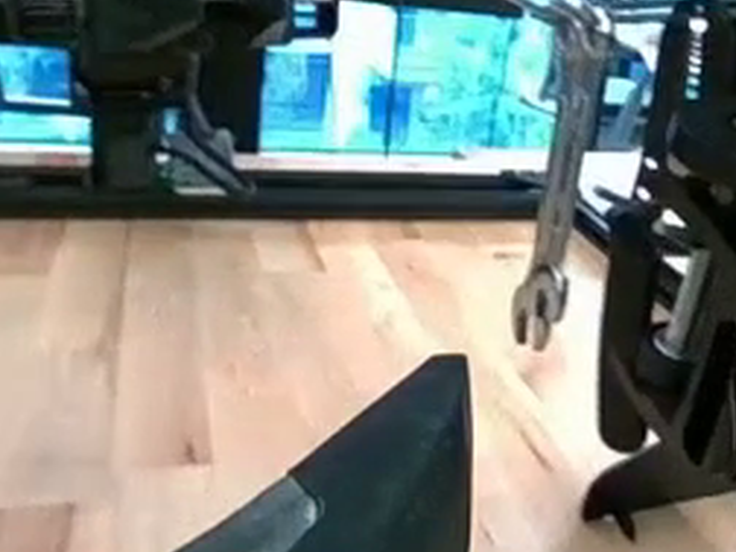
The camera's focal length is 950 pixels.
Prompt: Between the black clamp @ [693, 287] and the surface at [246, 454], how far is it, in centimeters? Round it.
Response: 26cm

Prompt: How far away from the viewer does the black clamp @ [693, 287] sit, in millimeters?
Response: 264mm

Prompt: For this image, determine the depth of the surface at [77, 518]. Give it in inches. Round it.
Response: 16in

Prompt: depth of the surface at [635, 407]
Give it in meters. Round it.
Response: 0.32m

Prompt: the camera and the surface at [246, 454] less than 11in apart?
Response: no

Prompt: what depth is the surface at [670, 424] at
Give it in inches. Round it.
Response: 11in

